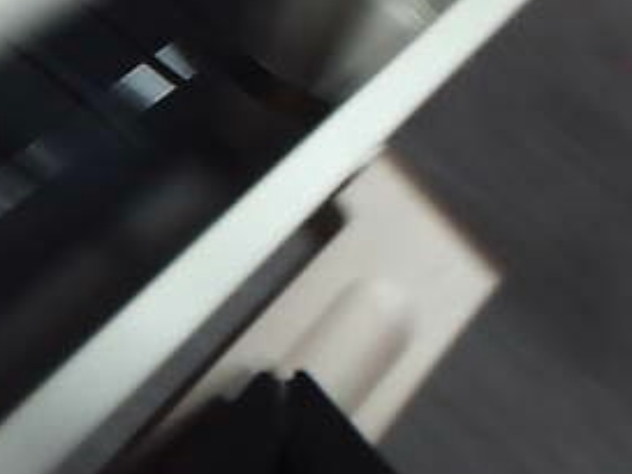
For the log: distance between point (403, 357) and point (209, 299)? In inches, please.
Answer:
Estimated: 2.1 inches.
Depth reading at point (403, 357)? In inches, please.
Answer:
Maybe 6.6 inches.
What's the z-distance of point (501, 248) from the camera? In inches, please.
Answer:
14.5 inches from the camera.
